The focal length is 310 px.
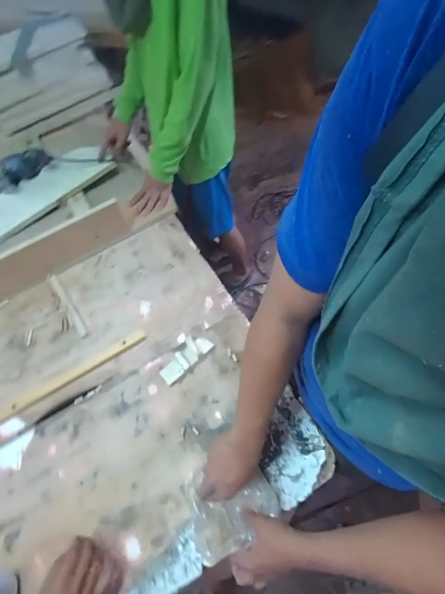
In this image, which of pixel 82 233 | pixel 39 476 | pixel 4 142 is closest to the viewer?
pixel 39 476

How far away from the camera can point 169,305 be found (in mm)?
761

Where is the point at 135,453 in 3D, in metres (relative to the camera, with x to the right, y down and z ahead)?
(-0.174, 0.313, 0.615)

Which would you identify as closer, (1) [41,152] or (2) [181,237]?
(2) [181,237]

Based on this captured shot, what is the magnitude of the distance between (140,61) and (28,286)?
664 mm

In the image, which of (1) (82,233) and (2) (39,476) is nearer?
(2) (39,476)

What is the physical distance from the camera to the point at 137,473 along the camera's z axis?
1.960 ft

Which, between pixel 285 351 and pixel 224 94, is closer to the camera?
pixel 285 351

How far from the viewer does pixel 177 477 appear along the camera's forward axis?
0.587 meters

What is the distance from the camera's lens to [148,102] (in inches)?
37.35

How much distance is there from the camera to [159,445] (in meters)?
0.617

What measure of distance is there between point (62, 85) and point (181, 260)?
0.811 meters

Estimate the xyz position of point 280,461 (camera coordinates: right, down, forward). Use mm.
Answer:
(112, 319, 594)

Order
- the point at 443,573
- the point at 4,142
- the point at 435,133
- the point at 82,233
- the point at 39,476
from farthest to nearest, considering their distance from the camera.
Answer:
the point at 4,142 → the point at 82,233 → the point at 39,476 → the point at 443,573 → the point at 435,133

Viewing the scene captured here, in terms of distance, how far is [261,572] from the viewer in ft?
1.513

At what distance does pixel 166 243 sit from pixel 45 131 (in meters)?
0.691

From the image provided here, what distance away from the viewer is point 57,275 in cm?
81.9

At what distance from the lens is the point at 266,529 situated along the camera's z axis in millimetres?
476

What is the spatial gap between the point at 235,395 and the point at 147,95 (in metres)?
0.892

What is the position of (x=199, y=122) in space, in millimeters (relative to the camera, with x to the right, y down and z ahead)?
(-60, -451, 795)

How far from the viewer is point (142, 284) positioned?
2.619 feet

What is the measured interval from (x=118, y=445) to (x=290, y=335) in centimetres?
45.6

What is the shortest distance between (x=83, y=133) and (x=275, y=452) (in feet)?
4.061
